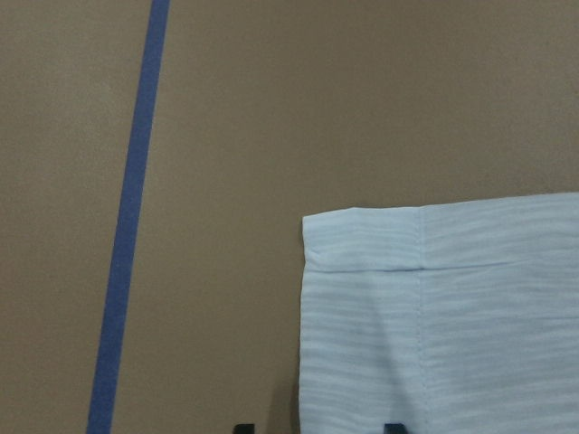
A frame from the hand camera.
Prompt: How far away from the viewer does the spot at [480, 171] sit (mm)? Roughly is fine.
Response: 183 millimetres

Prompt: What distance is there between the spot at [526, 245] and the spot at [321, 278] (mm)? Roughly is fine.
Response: 84 millimetres

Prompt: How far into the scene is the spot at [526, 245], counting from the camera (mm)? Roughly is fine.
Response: 170 millimetres

